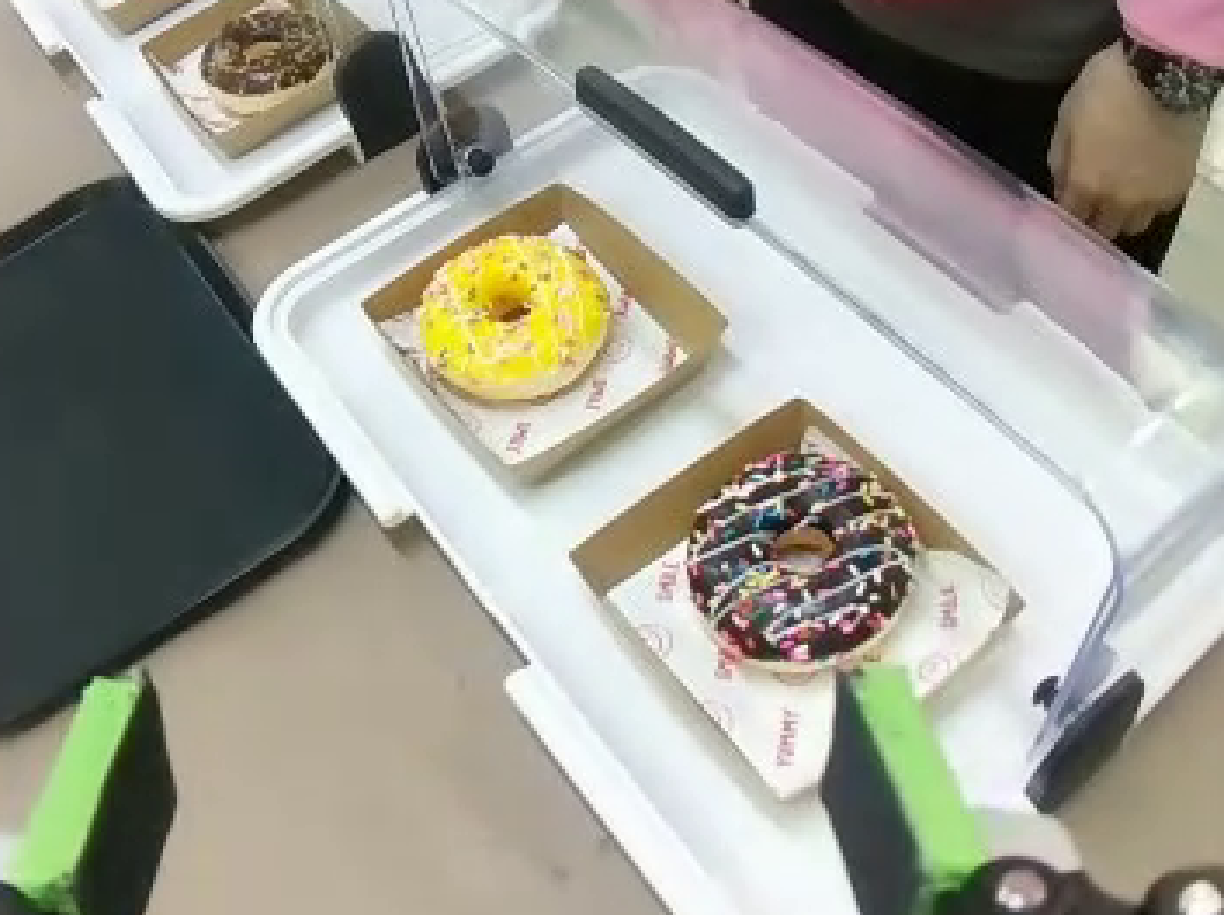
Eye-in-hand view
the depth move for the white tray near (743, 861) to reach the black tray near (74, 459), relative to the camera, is farther
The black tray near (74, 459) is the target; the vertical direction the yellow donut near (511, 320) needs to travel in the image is down.
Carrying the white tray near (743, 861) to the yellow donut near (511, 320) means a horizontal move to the left in the frame.
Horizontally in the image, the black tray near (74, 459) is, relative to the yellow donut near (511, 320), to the left.
